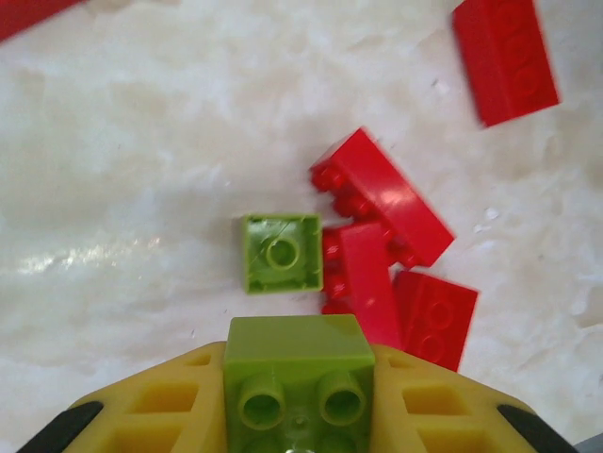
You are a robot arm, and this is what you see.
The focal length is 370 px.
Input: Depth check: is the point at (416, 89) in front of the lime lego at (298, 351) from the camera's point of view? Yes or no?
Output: No
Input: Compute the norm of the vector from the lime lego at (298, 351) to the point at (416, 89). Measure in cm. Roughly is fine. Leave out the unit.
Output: 16
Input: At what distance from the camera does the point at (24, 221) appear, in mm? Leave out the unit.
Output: 146
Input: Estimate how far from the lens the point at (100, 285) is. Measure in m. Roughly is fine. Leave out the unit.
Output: 0.15
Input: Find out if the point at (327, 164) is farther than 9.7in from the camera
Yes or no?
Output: No
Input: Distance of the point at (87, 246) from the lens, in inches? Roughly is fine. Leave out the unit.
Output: 6
